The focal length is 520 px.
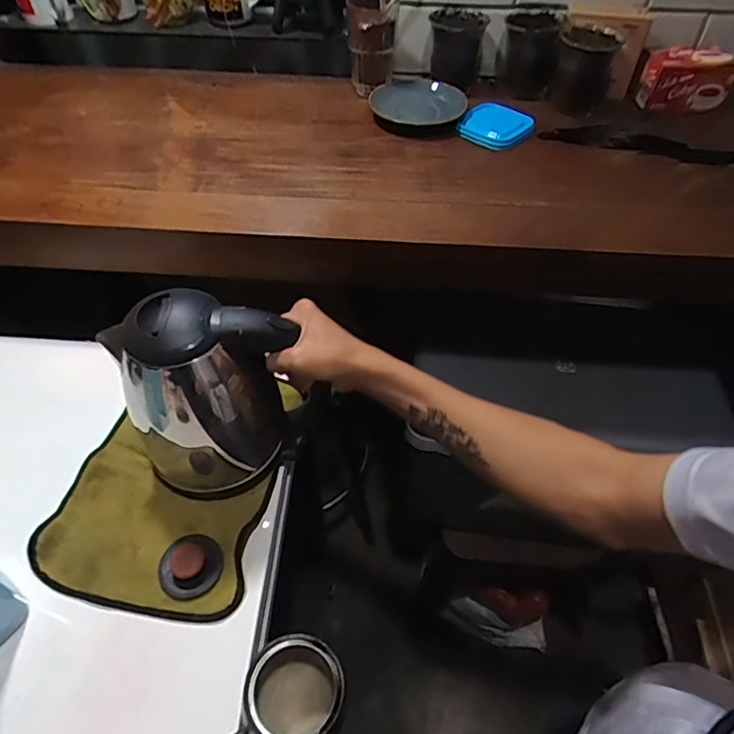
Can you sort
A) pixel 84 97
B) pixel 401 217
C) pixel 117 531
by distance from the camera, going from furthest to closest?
pixel 84 97 → pixel 401 217 → pixel 117 531

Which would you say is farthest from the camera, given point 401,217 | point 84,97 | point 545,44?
point 84,97

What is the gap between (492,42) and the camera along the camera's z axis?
77.2 cm

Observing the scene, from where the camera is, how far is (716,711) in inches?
16.10

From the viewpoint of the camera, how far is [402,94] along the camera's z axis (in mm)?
769

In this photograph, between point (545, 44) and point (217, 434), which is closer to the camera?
point (217, 434)

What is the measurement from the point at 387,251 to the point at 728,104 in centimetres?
54.0

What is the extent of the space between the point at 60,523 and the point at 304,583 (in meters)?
0.829

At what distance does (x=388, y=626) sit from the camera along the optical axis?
4.167 feet

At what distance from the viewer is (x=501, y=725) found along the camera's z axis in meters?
1.136

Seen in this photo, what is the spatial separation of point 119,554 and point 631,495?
48.2cm

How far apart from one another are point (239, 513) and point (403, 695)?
89.9cm

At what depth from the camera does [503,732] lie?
1126 millimetres

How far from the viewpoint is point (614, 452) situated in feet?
1.338

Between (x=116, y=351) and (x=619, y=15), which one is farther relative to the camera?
(x=619, y=15)

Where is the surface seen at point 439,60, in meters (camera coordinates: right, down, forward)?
(0.109, -0.464, 0.788)

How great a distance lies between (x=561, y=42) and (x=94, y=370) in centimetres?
71.5

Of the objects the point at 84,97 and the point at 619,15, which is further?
the point at 84,97

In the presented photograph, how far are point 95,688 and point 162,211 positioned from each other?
497 mm

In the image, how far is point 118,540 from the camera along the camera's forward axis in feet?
1.777

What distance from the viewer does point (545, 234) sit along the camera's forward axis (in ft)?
1.929

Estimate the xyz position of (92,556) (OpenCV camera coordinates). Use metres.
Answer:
(-0.281, 0.194, 0.534)

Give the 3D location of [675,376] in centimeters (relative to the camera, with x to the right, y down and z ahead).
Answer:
(45.9, 1.5, 77.5)
